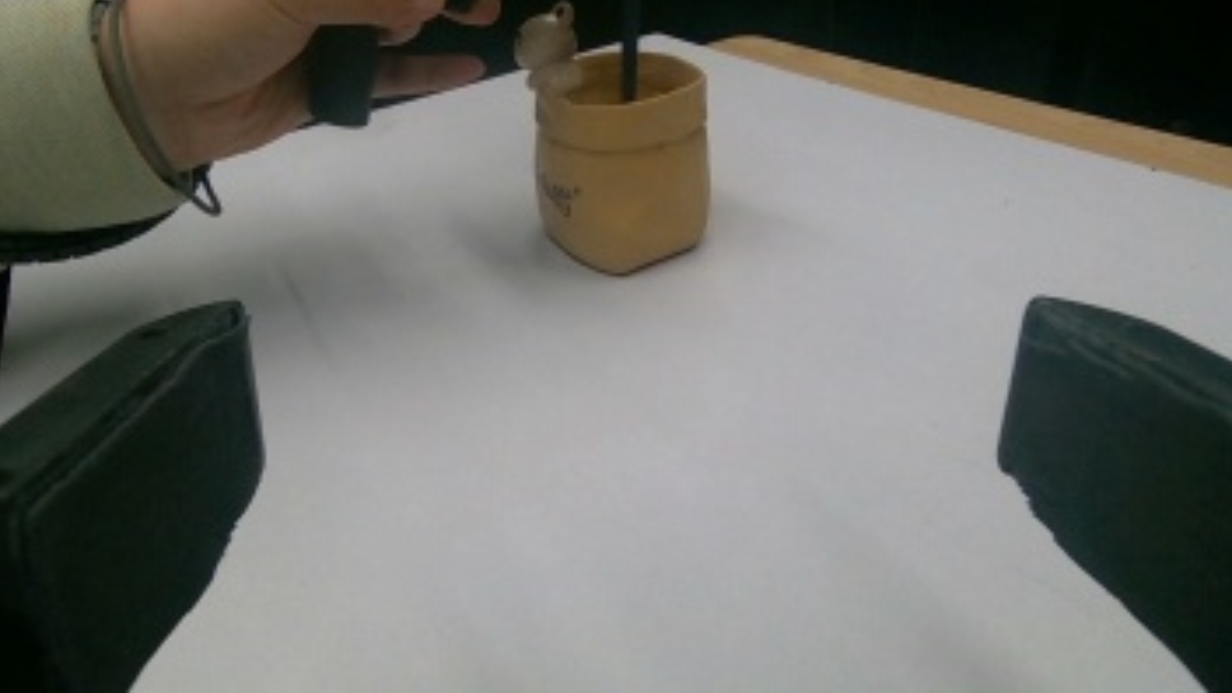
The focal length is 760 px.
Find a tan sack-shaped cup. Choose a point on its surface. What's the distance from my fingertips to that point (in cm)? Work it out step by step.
Where the fingertips would meet: pixel (618, 331), depth ≈ 11.2 cm
Tan sack-shaped cup: pixel (617, 148), depth ≈ 30.1 cm
Ahead = object depth − fingertip depth = 30.1 − 11.2 = 18.9 cm
Right of the fingertips ≈ 1.5 cm
Down from the fingertips ≈ -5.8 cm
Distance = √(ahead² + right² + down²) = √(18.9² + 1.5² + (-5.8)²) = 19.8 cm
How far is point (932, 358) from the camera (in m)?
0.263
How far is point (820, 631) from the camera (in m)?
0.183
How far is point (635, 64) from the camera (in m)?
0.331
